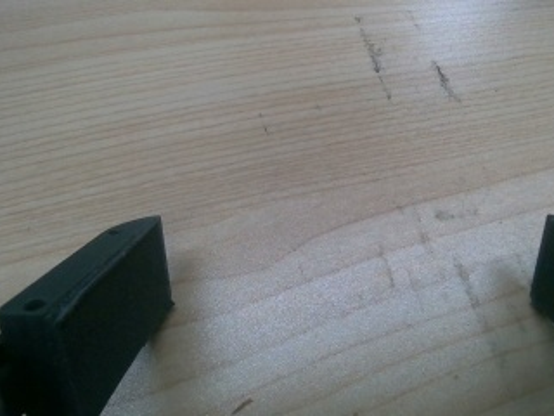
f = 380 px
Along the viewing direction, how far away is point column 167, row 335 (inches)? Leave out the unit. 3.8
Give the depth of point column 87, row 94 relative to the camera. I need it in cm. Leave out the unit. 13.6
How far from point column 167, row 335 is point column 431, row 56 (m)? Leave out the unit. 0.125
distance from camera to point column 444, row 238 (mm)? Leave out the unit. 100
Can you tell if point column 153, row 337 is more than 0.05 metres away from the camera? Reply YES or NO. YES
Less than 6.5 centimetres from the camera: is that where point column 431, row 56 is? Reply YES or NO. NO
